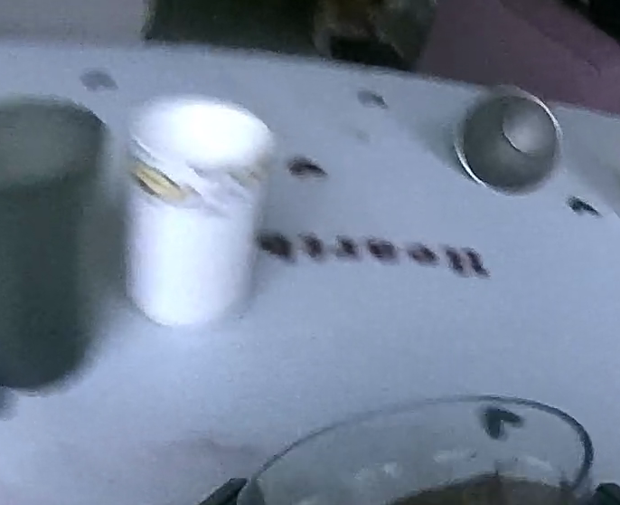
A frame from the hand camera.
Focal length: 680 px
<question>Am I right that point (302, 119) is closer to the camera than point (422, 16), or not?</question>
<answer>yes</answer>
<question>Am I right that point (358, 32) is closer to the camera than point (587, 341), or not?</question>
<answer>no</answer>
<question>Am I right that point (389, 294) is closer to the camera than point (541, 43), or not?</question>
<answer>yes</answer>
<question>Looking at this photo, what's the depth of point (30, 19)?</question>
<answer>263.6 cm</answer>
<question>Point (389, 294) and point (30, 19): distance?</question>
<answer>280.0 cm</answer>
